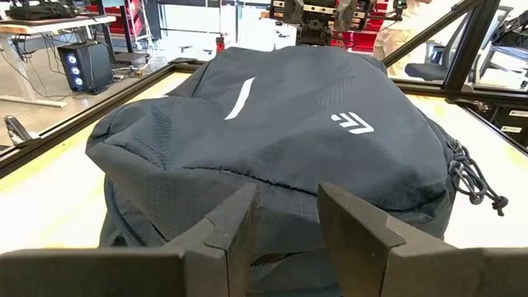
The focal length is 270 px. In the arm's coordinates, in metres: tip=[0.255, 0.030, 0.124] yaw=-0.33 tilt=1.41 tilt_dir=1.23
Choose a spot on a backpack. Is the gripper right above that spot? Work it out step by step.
Backpack: pixel (297, 140)
Going straight down, the gripper lands: below the image
Gap right in the image ~ 0.009 m
Gap up in the image ~ 0.055 m
Image right, in the arm's axes = (cos(yaw), sin(yaw)) = (cos(-0.33), sin(-0.33)) = (0.946, -0.324)
Image up, in the arm's axes = (-sin(yaw), cos(yaw)) = (0.324, 0.946)
Move = gap right * image right + gap up * image up = 0.009 * (0.946, -0.324) + 0.055 * (0.324, 0.946) = (0.026, 0.049) m
New position = tip + move = (0.255, 0.030) + (0.026, 0.049) = (0.281, 0.079) m
Distance to move = sqrt(0.026**2 + 0.049**2) = 0.055 m
Lined up (within 0.02 m)? 0.055 >= 0.02, so no
